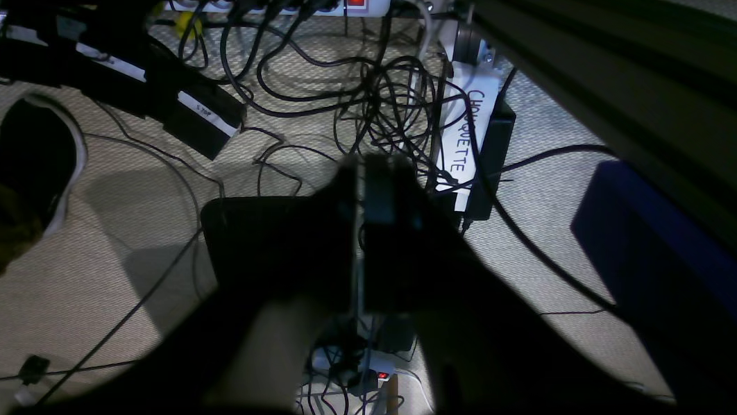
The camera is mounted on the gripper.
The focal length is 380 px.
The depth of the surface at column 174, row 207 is 29.8 inches.
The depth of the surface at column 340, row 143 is 26.2 inches.
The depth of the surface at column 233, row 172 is 27.7 inches.
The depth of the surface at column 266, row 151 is 26.7 inches.
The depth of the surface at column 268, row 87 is 24.3 inches.
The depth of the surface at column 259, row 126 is 25.8 inches.
